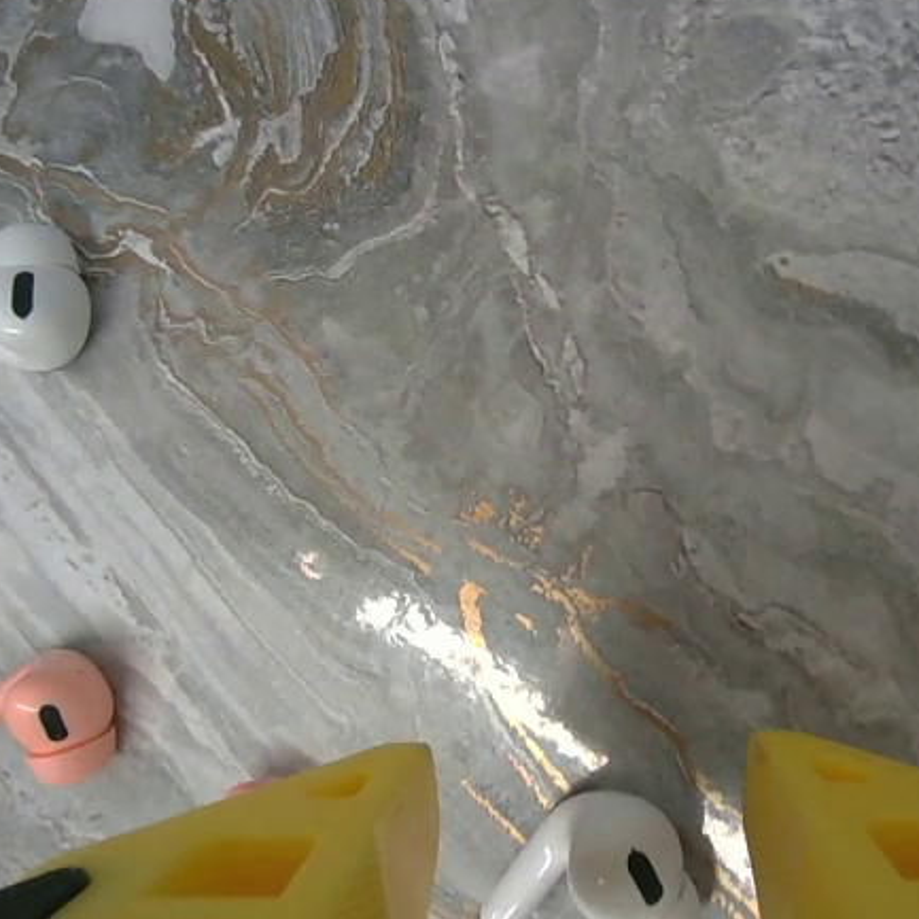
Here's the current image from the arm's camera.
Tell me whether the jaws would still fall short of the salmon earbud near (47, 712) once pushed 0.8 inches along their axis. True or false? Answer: True.
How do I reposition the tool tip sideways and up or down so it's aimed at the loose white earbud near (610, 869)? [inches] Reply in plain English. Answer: Just 0.1 inches to the right and 0.6 inches down.
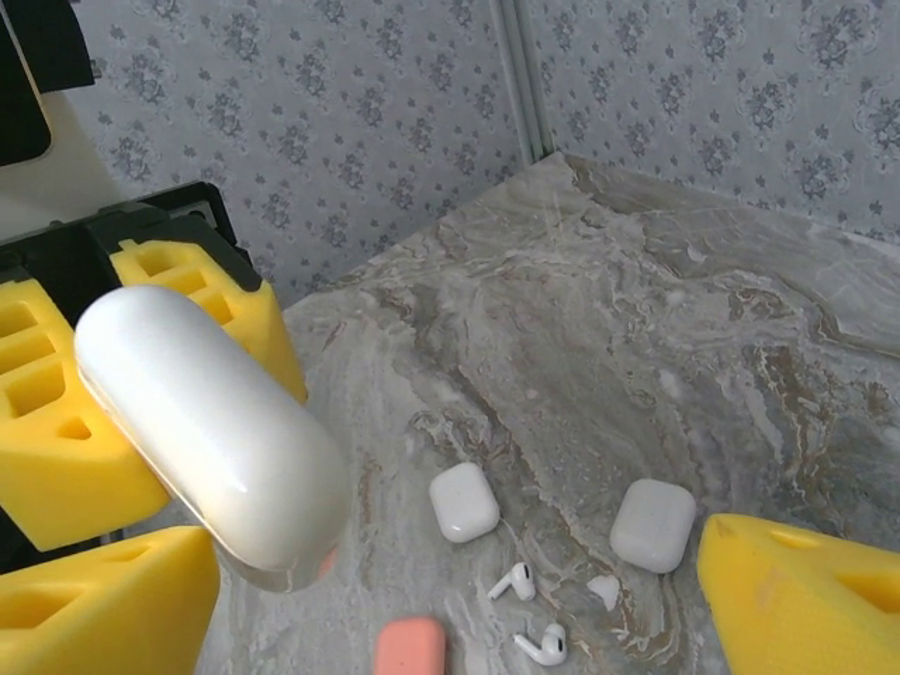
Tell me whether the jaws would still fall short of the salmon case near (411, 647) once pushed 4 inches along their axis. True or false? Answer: True.
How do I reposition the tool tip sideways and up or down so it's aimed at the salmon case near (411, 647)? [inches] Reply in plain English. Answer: Just 1.0 inches to the left and 9.4 inches down.
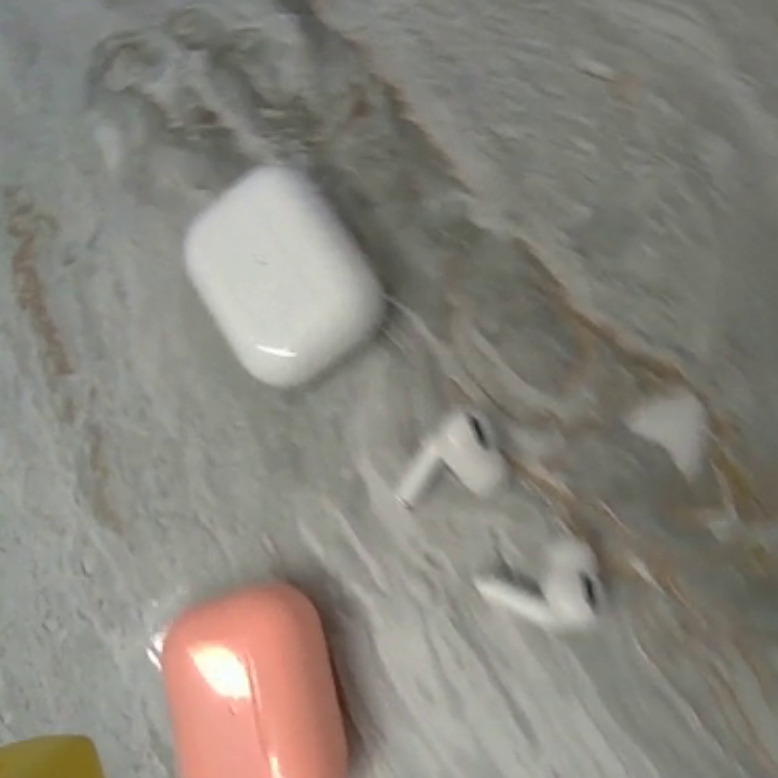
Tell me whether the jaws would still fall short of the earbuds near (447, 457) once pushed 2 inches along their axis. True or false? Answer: True.
